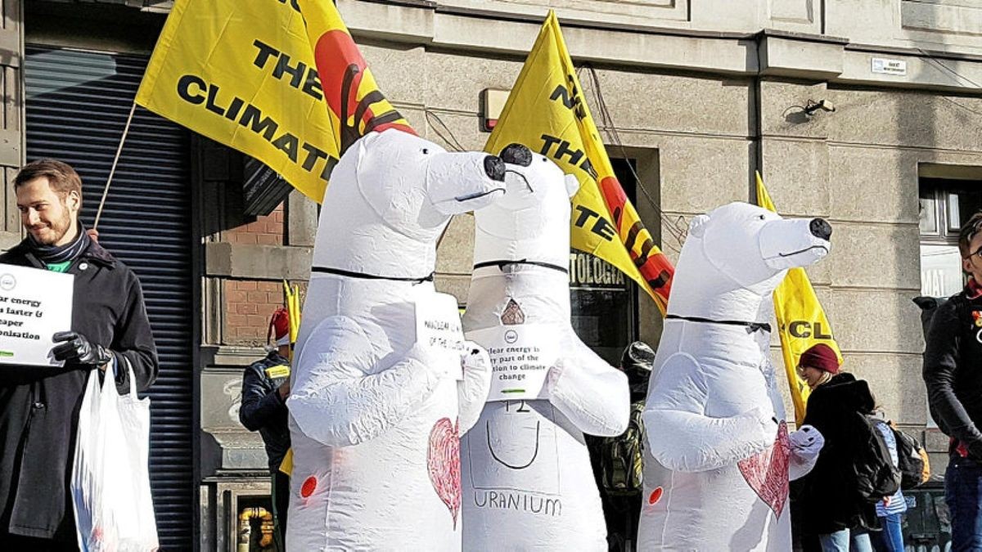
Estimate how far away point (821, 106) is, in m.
11.96
